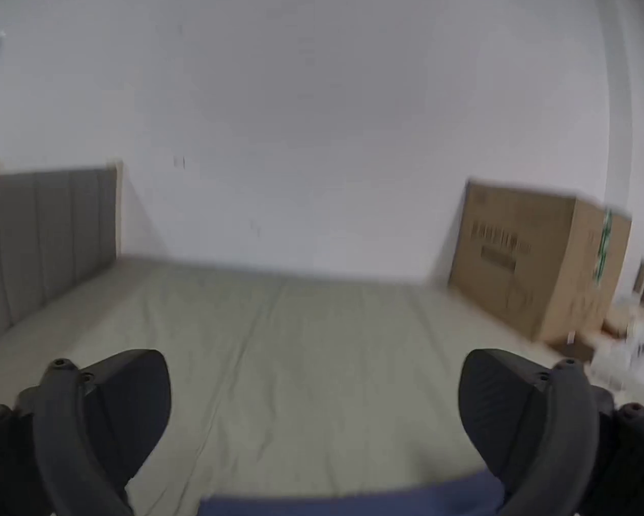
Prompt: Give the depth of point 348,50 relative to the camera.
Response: 96.1 centimeters.

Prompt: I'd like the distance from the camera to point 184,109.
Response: 94.2 centimeters.

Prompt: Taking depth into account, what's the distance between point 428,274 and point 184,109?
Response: 127.1 centimeters.

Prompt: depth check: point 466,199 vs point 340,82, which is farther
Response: Point 466,199.

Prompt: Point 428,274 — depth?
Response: 129.7 centimeters.

